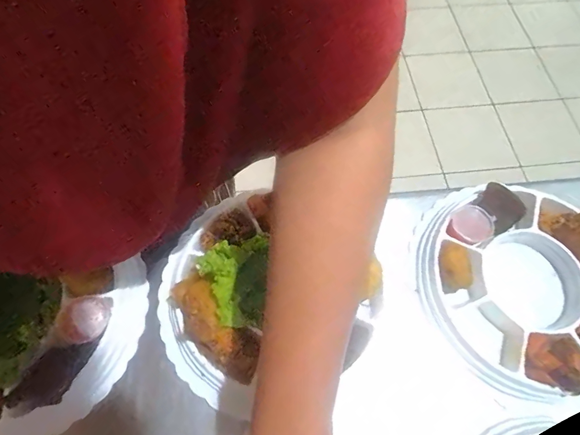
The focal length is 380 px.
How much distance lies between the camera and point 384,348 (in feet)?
1.279

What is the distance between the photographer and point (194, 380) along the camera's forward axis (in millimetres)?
339

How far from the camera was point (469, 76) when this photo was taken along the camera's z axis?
1678 mm

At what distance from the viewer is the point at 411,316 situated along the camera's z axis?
385mm

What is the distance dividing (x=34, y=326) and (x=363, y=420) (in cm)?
31.3

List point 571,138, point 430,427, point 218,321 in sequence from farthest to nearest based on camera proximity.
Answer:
point 571,138 > point 430,427 > point 218,321

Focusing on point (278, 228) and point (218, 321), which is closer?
point (278, 228)

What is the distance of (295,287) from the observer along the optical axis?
8.94 inches

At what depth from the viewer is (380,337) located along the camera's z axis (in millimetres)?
396

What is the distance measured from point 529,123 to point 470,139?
0.969 feet

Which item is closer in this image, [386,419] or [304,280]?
[304,280]

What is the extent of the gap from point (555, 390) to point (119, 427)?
1.266 feet

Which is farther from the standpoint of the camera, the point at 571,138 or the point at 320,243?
the point at 571,138

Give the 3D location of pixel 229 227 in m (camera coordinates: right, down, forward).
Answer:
(-0.060, 0.010, 0.380)

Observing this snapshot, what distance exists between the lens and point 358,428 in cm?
36.7

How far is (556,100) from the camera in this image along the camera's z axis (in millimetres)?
1584

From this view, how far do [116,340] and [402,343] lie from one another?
274 millimetres

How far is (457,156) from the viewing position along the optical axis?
5.348ft

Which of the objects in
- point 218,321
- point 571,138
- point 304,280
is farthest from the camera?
point 571,138

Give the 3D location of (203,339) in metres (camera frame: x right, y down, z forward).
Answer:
(-0.073, 0.102, 0.319)

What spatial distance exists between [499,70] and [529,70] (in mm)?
128

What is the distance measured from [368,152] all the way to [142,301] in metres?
0.269

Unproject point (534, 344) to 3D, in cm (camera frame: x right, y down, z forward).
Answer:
(22.4, 11.7, 34.6)
